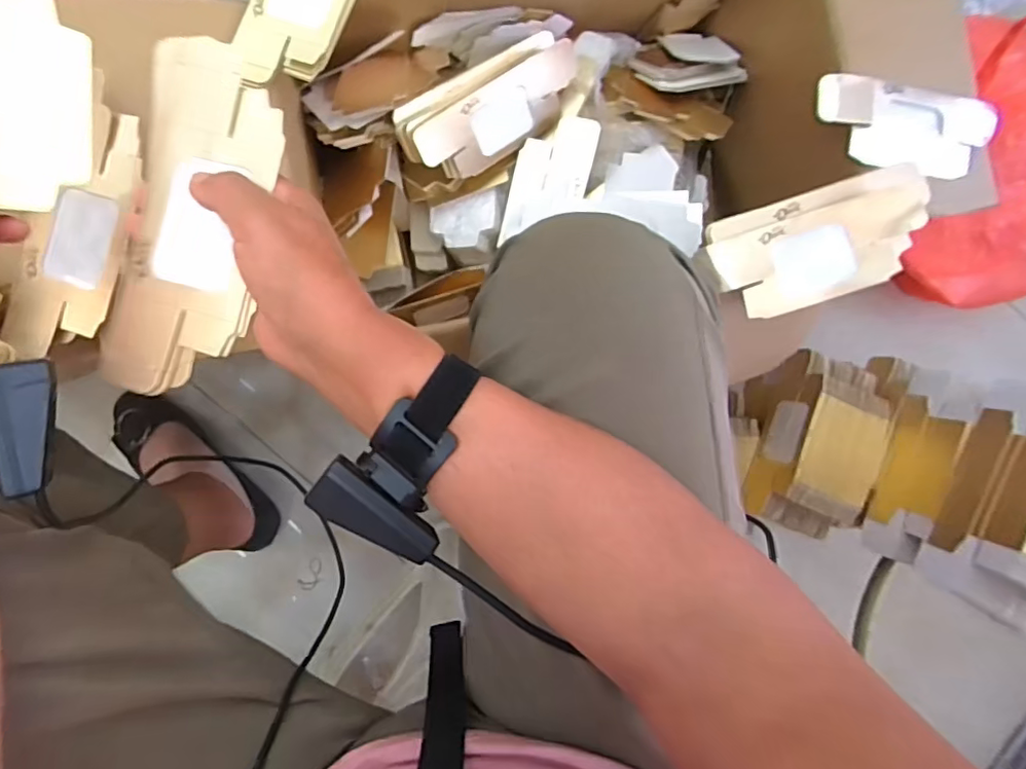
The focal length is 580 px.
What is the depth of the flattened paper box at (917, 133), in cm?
54.8
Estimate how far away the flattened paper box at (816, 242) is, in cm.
51.5
